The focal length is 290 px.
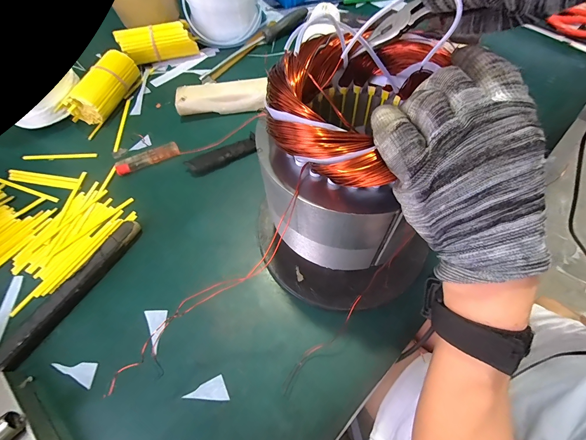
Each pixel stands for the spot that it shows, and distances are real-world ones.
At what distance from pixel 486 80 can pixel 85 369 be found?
41.5cm

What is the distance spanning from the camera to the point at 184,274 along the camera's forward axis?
1.089ft

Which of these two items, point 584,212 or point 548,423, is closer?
point 548,423

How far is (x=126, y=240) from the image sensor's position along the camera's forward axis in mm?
340

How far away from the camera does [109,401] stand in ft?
0.89

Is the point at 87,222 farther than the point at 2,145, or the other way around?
the point at 2,145

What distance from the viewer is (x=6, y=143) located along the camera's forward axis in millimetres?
429

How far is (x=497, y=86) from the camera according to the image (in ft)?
0.52

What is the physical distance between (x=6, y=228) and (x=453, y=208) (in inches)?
19.63

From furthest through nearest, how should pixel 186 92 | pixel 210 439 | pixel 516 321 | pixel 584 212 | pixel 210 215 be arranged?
pixel 584 212
pixel 186 92
pixel 210 215
pixel 210 439
pixel 516 321

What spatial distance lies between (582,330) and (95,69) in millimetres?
801

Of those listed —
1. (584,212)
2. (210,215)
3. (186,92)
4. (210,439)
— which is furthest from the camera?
(584,212)

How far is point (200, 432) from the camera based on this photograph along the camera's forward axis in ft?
0.87

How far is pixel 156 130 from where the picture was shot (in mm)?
442

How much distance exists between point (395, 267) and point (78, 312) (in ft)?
1.14

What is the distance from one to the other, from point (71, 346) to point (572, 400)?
0.49 m

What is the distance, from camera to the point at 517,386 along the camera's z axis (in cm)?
33.2

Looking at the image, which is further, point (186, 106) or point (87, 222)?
point (186, 106)

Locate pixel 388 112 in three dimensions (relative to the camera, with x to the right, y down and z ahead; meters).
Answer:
(0.054, -0.061, 0.162)

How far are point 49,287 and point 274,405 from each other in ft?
0.93

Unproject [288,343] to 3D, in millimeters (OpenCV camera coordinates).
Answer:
(-5, 125, 290)

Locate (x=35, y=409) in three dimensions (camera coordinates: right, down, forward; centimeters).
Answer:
(-24.3, 17.8, 27.0)

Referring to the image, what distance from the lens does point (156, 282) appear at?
0.33 metres
